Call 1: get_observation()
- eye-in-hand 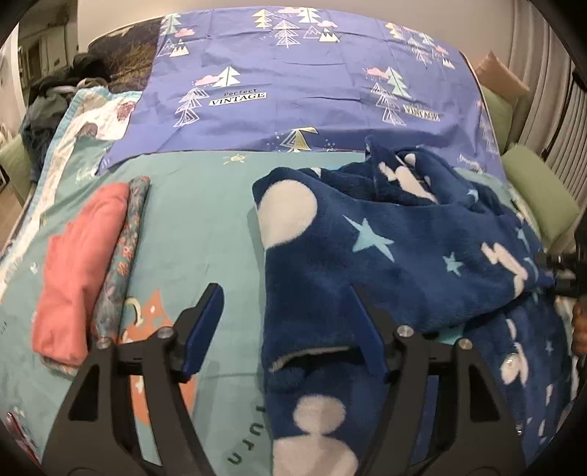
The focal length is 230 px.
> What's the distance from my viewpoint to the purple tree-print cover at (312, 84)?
22.1 inches.
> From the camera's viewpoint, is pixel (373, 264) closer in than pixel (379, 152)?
Yes.
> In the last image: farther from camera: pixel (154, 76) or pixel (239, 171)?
Pixel (154, 76).
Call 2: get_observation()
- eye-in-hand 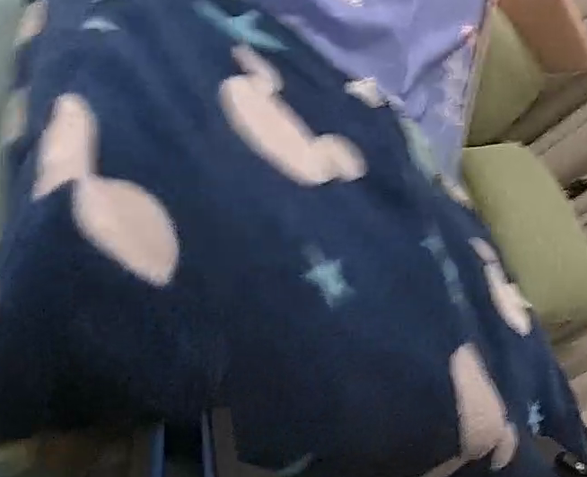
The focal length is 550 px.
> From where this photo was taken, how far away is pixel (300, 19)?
33.8 inches.
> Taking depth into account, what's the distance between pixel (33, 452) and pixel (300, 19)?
33.0 inches.
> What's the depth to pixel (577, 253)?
48.1 inches.
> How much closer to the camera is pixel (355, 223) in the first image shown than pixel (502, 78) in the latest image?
49.6 inches.
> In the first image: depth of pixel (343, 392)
4.1 inches.
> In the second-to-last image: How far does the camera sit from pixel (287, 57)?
24.2 inches.
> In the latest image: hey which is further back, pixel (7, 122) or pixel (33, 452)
Pixel (7, 122).
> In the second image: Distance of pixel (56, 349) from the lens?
4.2 inches.
